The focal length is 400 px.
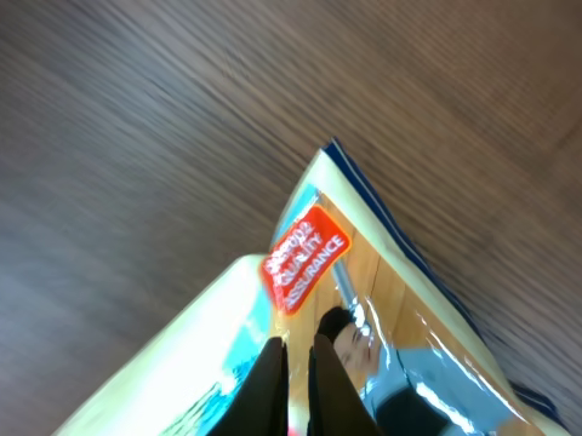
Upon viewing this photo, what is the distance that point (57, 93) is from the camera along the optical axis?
0.438ft

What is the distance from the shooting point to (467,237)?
0.142 m

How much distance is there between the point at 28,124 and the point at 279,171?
86 millimetres

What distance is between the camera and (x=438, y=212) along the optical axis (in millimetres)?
141

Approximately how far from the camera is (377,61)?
0.447ft

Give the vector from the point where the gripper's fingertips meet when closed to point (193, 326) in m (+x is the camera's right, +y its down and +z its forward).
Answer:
(-0.035, 0.003, 0.040)

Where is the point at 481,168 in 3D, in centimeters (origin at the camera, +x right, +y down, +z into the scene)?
(6.9, -1.8, 14.0)

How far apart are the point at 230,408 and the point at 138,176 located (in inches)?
3.79

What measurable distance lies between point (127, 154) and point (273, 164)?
50 mm

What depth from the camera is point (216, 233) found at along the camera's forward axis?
13.9 cm

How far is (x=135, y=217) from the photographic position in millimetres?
138

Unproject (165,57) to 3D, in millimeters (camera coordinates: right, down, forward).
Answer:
(-42, -54, 134)

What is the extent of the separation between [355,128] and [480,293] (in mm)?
77

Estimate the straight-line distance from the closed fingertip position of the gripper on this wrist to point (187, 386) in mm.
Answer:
44

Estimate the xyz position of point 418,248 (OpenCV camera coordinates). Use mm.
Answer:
(47, 11, 142)

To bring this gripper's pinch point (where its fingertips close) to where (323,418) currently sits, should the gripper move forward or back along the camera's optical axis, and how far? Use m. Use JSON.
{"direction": "back", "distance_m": 0.036}

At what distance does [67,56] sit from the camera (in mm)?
133

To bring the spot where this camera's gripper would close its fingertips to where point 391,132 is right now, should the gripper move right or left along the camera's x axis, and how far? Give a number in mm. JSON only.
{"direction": "right", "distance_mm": 34}

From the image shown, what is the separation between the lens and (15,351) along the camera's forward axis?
14.0 cm

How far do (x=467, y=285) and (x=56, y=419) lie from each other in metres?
0.158

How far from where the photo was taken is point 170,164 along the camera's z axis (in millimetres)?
137

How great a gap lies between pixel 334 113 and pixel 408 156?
1.20 inches
